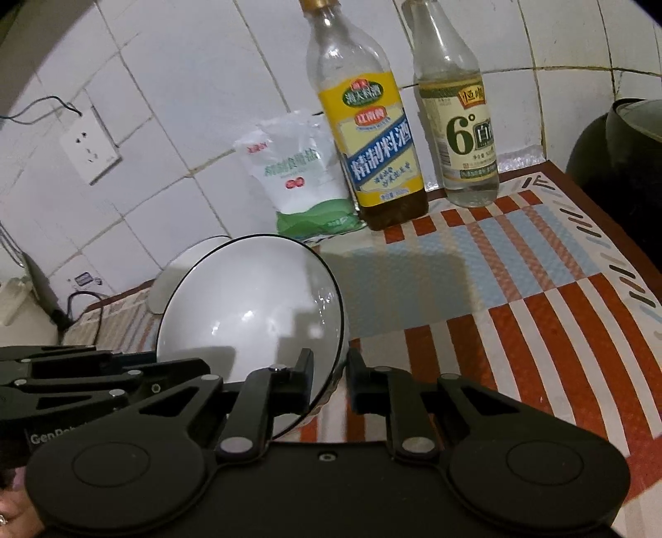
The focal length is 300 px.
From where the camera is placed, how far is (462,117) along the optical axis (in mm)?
235

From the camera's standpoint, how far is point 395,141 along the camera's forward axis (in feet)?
0.874

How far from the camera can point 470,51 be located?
0.202m

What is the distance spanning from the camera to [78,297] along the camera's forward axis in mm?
521

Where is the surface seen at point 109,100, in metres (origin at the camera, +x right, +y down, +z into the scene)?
(-0.280, -0.241, 0.268)

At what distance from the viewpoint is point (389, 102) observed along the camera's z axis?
0.241 metres

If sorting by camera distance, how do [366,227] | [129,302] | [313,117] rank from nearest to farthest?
[313,117], [366,227], [129,302]

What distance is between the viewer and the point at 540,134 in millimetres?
290

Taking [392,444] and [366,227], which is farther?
[366,227]

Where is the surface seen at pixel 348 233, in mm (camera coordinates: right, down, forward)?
(26, -60, 347)

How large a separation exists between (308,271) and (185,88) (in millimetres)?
289

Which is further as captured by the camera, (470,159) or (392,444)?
(470,159)

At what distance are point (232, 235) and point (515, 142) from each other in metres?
0.407

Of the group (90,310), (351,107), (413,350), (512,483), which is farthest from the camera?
(90,310)

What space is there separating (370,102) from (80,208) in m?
0.467

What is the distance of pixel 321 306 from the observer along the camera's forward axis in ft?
0.571

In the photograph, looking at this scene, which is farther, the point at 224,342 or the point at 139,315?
the point at 139,315

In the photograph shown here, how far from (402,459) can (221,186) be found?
38.6cm

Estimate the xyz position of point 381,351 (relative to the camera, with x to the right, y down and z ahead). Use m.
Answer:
(0.041, 0.048, 0.222)

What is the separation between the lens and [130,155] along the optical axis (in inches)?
12.90

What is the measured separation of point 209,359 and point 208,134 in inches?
10.90

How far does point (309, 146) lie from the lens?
12.04 inches

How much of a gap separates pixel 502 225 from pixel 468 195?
0.170 feet
